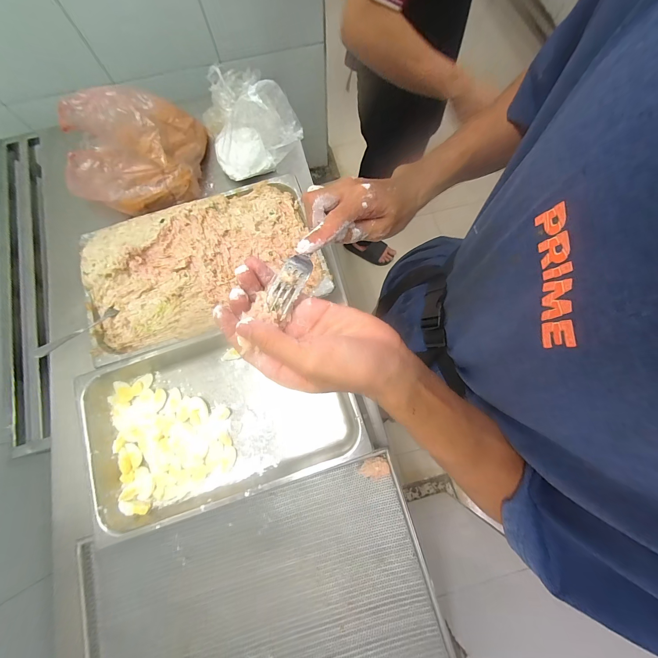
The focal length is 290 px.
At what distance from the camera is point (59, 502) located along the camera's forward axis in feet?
1.94

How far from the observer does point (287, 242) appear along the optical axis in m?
0.69

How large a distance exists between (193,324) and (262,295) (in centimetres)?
46.1

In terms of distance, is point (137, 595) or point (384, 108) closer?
point (137, 595)

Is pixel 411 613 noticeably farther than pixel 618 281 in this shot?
Yes

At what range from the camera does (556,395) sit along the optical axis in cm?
20.7

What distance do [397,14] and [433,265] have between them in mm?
452

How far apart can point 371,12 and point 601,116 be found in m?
0.53

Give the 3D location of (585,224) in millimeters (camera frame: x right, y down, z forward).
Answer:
(157, -64, 177)

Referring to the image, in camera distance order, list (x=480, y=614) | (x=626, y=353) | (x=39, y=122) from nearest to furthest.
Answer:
(x=626, y=353) < (x=480, y=614) < (x=39, y=122)

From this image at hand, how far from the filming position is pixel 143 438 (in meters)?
0.61

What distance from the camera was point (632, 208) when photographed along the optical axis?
15.2 centimetres

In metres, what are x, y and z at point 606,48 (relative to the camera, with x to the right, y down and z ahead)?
(0.185, -0.187, 0.193)

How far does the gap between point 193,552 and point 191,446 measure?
0.673 feet

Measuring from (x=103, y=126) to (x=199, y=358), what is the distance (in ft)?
1.98

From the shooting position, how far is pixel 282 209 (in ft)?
2.31

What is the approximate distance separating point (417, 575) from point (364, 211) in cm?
64.9

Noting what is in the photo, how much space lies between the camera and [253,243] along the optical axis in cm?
69.2

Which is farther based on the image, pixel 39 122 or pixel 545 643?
pixel 39 122

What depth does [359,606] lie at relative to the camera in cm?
54.5

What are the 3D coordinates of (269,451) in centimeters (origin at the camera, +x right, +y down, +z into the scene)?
(-11.8, 24.5, 57.8)

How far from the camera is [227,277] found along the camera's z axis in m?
0.65

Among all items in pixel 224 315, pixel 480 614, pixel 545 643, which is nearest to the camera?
pixel 224 315
